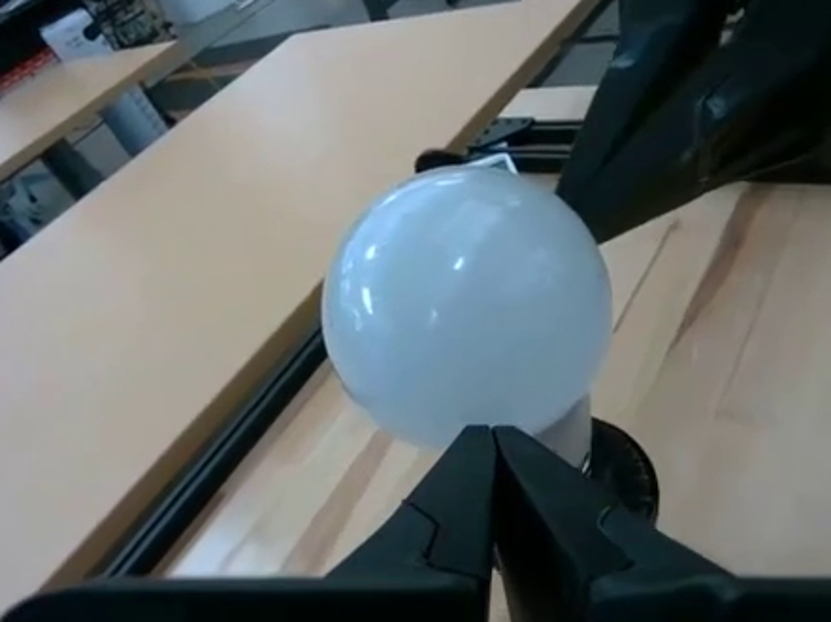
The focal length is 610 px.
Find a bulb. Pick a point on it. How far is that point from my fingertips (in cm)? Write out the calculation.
Where the fingertips would meet: pixel (493, 450), depth ≈ 11.0 cm
Bulb: pixel (466, 289), depth ≈ 11.7 cm
Ahead = object depth - fingertip depth = 11.7 - 11.0 = 0.7 cm
Right of the fingertips ≈ -0.4 cm
Down from the fingertips ≈ -3.0 cm
Distance = √(ahead² + right² + down²) = √(0.7² + (-0.4)² + (-3.0)²) = 3.1 cm
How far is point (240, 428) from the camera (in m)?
0.533
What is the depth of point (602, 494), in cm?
7.7
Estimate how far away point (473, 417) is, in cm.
12.2
